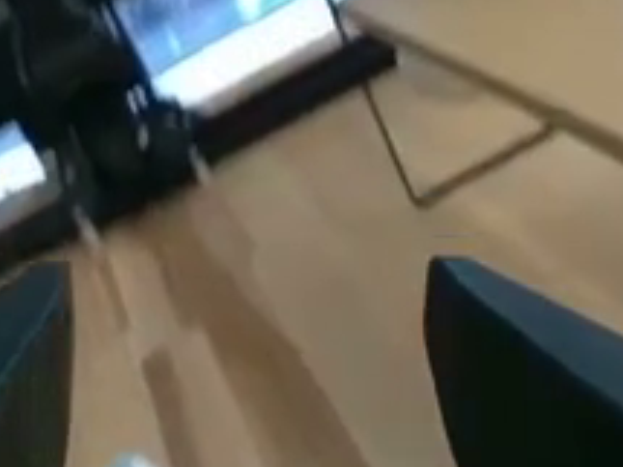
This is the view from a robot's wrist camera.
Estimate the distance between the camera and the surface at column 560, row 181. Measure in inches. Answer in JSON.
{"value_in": 22.9}
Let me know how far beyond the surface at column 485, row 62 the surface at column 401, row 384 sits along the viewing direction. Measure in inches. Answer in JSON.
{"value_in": 3.7}
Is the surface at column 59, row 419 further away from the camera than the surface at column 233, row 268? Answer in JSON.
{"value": false}
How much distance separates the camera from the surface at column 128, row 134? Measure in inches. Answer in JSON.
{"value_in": 30.3}
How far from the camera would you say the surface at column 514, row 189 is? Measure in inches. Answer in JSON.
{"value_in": 23.3}
